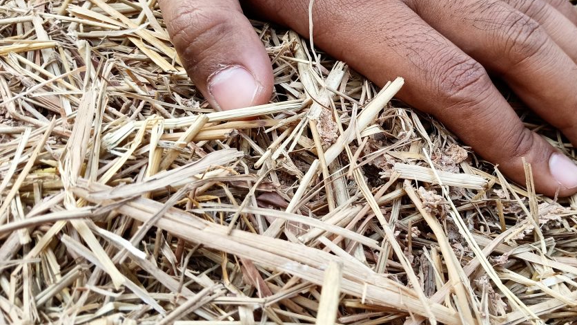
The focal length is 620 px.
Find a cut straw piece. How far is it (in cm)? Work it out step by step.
Location: (276, 254)
Endpoints: (72, 189), (460, 322)
Size in pixels = sqrt((460 - 72)^2 + (322 - 189)^2) = 410 px
True size: about 12.5 cm
Distance from the camera = focal length * true size / size in pixels = 620 * 12.5 / 410 = 18.9 cm
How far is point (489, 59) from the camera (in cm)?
26.5
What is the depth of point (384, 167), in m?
0.219
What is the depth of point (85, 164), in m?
0.199
